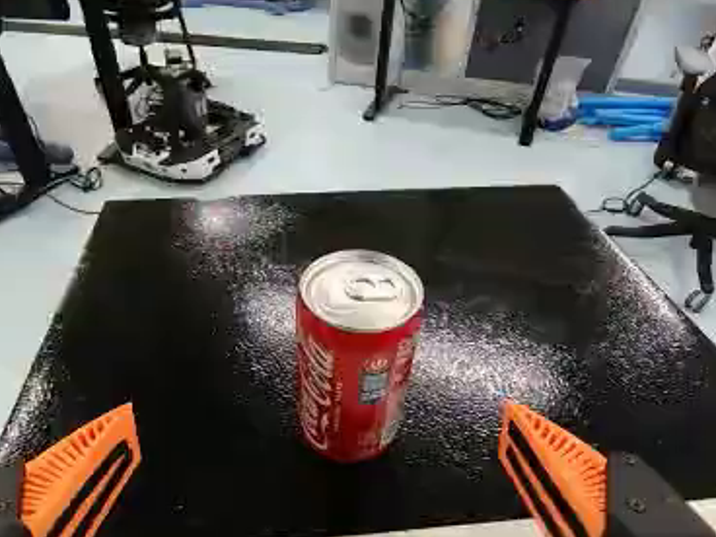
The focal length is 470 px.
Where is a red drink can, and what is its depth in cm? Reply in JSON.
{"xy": [355, 364], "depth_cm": 20.4}
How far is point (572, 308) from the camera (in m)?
0.353
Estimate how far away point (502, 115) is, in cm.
283.2
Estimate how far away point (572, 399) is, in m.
0.291
